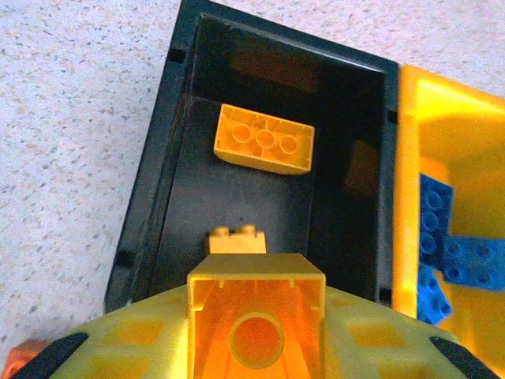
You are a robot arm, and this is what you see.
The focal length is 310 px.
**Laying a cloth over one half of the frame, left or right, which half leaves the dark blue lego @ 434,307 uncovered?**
left

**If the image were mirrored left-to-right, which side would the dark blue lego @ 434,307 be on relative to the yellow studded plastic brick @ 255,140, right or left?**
left

